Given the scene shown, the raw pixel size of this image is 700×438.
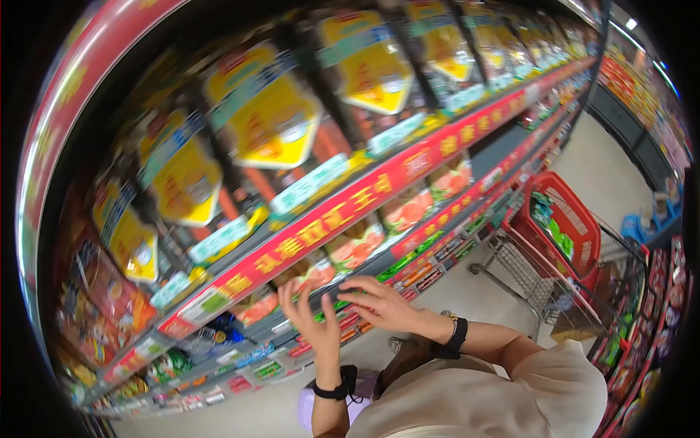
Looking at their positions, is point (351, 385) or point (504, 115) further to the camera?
point (351, 385)

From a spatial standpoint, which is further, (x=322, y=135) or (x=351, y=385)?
(x=351, y=385)

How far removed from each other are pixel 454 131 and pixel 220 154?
26.9cm

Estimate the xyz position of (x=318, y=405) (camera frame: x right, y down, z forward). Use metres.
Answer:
(-0.075, 0.358, 0.317)

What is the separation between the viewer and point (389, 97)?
0.208 metres

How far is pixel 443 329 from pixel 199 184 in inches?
16.06

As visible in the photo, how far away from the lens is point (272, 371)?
0.764 metres

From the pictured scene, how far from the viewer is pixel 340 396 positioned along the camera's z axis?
0.329 m

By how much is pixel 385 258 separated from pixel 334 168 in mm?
278

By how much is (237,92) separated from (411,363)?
56.7 centimetres

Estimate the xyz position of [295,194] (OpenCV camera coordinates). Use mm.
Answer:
(-60, -23, 208)

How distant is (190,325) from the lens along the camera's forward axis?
0.215 metres

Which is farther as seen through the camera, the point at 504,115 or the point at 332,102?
the point at 504,115

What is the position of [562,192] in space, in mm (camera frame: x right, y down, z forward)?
(887, -116, 666)

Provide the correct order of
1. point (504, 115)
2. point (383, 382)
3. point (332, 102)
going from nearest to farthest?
point (332, 102), point (504, 115), point (383, 382)

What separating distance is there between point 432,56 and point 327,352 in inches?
18.45

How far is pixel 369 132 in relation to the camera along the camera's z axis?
216mm

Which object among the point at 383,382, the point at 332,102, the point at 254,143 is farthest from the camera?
the point at 383,382

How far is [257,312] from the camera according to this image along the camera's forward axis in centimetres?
39.3

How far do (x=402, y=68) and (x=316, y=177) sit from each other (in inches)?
5.99

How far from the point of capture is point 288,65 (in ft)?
0.525

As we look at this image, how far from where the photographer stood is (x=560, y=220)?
721 millimetres

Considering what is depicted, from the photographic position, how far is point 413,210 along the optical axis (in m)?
0.442
